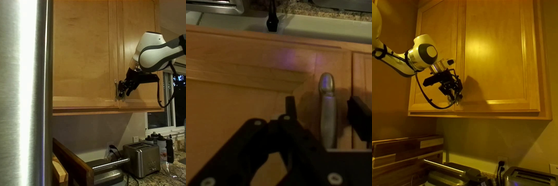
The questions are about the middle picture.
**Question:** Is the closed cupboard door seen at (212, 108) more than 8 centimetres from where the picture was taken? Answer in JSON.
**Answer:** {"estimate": true}

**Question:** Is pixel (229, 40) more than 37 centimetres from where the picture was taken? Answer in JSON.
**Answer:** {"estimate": false}

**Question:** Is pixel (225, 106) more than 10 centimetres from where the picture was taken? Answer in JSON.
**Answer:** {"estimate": true}

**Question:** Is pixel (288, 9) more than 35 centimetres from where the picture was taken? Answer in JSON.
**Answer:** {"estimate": true}

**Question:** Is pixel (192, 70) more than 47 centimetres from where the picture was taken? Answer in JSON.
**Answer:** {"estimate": false}

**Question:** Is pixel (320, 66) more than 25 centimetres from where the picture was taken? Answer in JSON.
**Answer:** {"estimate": false}

